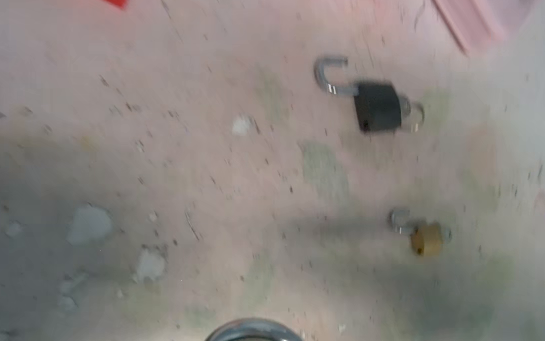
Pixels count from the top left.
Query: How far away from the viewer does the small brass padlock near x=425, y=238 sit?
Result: about 0.245 m
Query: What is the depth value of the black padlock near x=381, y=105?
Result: about 0.249 m
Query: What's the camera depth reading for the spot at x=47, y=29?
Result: about 0.177 m
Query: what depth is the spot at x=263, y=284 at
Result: about 0.193 m
